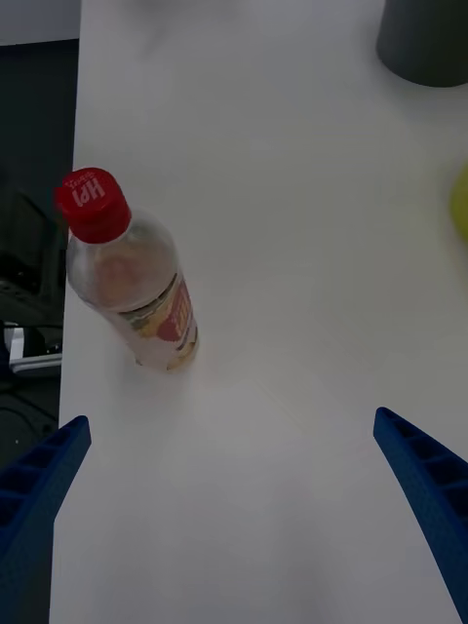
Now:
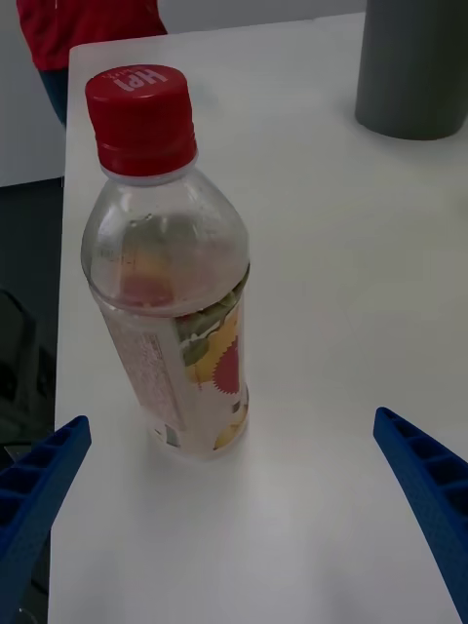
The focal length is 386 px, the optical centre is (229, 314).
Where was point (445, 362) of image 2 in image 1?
[359, 324]
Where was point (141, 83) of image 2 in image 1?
[88, 197]
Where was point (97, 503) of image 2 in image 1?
[89, 392]
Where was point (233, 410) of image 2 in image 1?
[177, 350]
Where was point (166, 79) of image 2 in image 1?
[103, 193]
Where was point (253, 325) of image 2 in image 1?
[218, 273]
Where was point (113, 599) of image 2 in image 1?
[95, 447]
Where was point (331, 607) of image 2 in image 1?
[223, 471]
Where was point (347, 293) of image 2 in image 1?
[302, 254]
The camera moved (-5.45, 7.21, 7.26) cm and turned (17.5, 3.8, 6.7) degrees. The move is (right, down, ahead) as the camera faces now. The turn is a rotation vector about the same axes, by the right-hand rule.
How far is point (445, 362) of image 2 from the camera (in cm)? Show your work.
In image 1: (359, 324)
Lens distortion: small
Without the rotation = (359, 324) rotated by (-17.5, -3.8, -6.7) degrees = (344, 430)
Shift in x = 344 - 445 = -101 px
Pixels from centre = 344 - 229 = 115 px
Depth = (focal length * move right - pixels from centre * move ahead) / shift = (386 * (-5.45) - 115 * 7.26) / (-101) = (-2103.7 - 834.9) / (-101) = -2938.6 / (-101) = 29.1 cm
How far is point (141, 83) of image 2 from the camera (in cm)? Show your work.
In image 1: (88, 197)
Lens distortion: small
Without the rotation = (88, 197) rotated by (-17.5, -3.8, -6.7) degrees = (58, 335)
Shift in y = 335 - 83 = 252 px
Pixels from centre = 335 - 314 = 21 px
Depth = (focal length * move down - pixels from centre * move ahead) / shift = (386 * 7.21 - 21 * 7.26) / 252 = (2783.06 - 152.46) / 252 = 2630.6 / 252 = 10.4 cm
